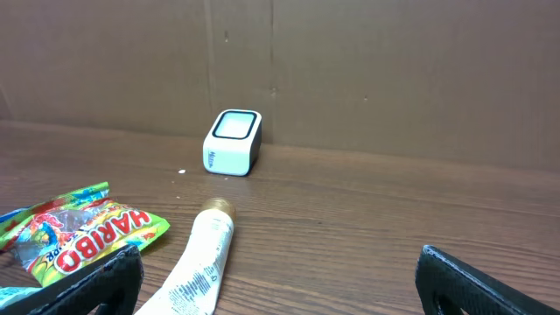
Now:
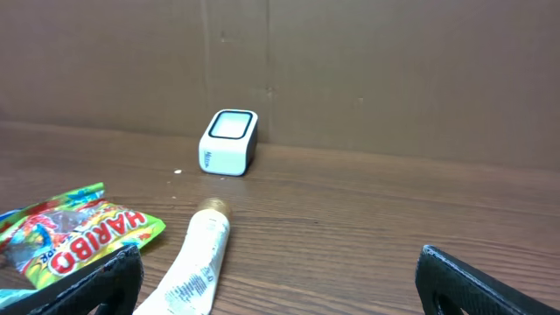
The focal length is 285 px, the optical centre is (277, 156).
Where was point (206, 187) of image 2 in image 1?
[210, 187]
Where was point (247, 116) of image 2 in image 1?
[250, 116]
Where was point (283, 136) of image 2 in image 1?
[286, 136]
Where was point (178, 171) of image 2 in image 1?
[182, 171]
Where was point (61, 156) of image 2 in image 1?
[66, 155]
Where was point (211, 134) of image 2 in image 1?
[215, 134]
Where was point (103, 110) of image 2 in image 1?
[108, 110]
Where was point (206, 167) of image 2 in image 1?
[210, 167]
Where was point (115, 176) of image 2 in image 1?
[119, 175]
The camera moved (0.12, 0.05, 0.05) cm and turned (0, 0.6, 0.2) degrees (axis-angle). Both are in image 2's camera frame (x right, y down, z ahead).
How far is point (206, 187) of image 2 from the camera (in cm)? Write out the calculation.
Match in image 1: (210, 187)
Lens distortion: small
Without the rotation = (210, 187) rotated by (0, -0.6, -0.2) degrees = (207, 187)
Disparity in x = 207 − 206 = 1 px, too small to triangulate
Depth ≈ 48.4 cm
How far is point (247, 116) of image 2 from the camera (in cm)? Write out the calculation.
Match in image 1: (250, 116)
Lens distortion: small
Without the rotation = (250, 116) rotated by (0, -0.6, -0.2) degrees = (247, 116)
Disparity in x = 247 − 247 = 0 px, too small to triangulate
Depth ≈ 55.6 cm
